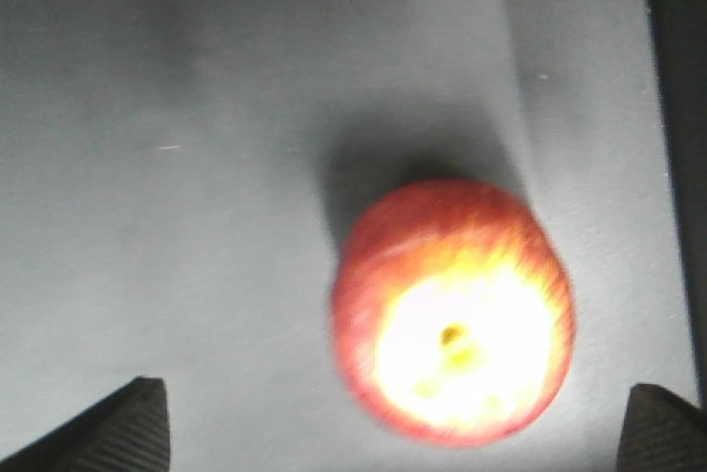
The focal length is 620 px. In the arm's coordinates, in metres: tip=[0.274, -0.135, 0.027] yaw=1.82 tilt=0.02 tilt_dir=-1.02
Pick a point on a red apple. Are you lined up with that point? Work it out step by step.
Red apple: at (453, 310)
Going straight down, the gripper lands at: (413, 316)
Error right in the image ≈ 0.011 m
Error up in the image ≈ 0.001 m
Image right, in the arm's axes = (cos(yaw), sin(yaw)) = (cos(1.82), sin(1.82)) = (-0.247, 0.969)
Image up, in the arm's axes = (-sin(yaw), cos(yaw)) = (-0.969, -0.247)
Move = error right · image right + error up · image up = 0.011 · (-0.247, 0.969) + 0.001 · (-0.969, -0.247) = (-0.004, 0.010) m
Target = tip + move = (0.274, -0.135) + (-0.004, 0.010) = (0.270, -0.125) m
Length of the move = √((-0.004)² + 0.010²) = 0.011 m
Lined up (within 0.02 m)? 0.011 < 0.02, so yes
